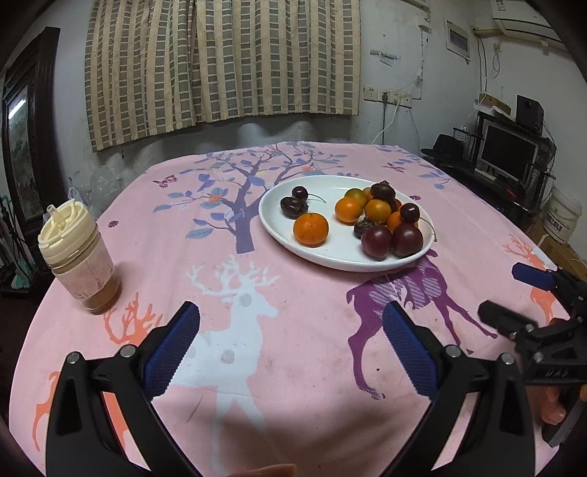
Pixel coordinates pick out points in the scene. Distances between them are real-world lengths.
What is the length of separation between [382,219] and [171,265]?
0.943 ft

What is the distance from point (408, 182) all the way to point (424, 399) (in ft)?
1.568

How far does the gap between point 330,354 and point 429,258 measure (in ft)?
0.647

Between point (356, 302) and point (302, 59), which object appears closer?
point (356, 302)

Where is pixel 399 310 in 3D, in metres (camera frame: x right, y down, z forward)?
(0.052, 0.033, 0.095)

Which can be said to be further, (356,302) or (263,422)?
(356,302)

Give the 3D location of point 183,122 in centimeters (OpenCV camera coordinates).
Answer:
(-44.5, -49.8, 77.6)

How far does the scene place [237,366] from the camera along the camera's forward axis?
0.542 feet

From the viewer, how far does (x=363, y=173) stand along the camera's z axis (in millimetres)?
520

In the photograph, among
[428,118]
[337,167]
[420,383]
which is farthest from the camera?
[428,118]

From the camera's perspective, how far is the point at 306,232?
0.269 meters

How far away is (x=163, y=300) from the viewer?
0.710 ft

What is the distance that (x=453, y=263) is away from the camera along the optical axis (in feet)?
0.839

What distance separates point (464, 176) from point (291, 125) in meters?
0.969

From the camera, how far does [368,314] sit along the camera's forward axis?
207 mm

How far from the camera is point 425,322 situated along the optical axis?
0.631ft

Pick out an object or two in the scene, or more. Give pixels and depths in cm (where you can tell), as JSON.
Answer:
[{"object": "monitor", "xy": [508, 150]}, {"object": "lidded jar", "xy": [78, 257]}, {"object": "pink patterned tablecloth", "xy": [256, 330], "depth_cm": 19.6}, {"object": "white plate", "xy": [273, 224]}, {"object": "dark fruit", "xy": [293, 206], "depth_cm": 32.7}]

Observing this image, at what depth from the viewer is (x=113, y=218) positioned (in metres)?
0.356
